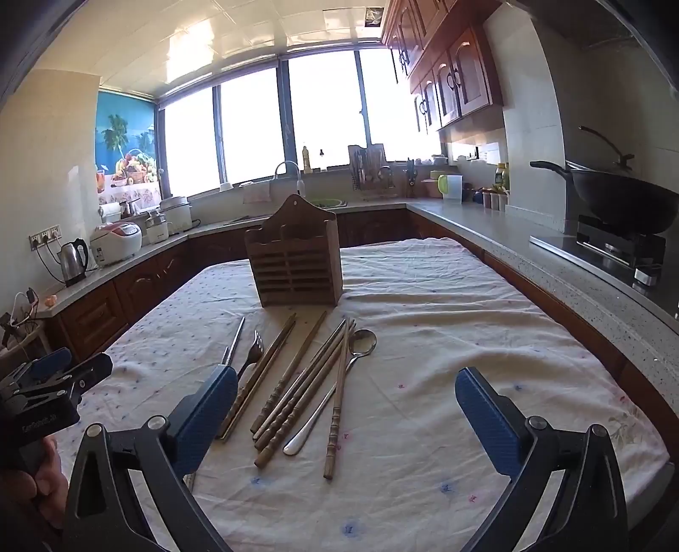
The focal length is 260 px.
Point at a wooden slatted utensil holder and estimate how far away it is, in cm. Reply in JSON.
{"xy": [293, 254], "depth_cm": 40.8}
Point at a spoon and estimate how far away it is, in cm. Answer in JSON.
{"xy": [296, 443], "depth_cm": 19.1}
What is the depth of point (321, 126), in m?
1.886
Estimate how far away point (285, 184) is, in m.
1.887
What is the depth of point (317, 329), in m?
0.365
